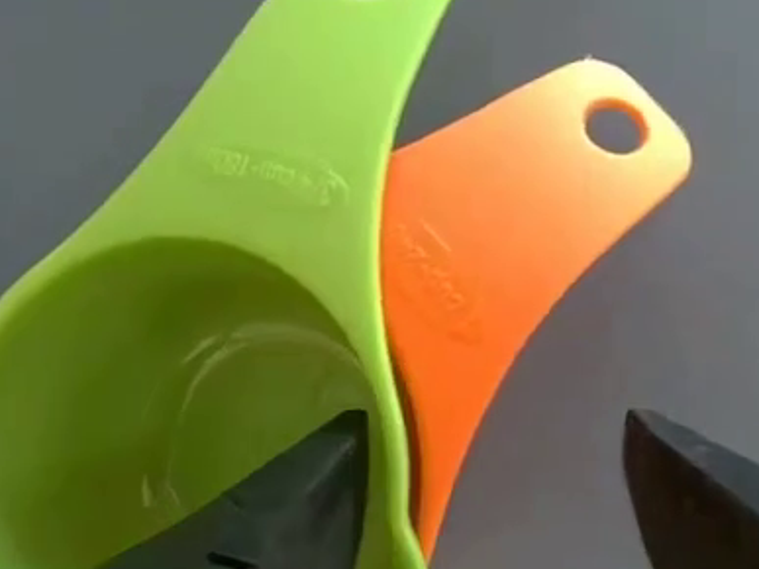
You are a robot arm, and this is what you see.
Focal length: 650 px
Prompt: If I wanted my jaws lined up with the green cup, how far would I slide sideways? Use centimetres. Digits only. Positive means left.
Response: +7.6

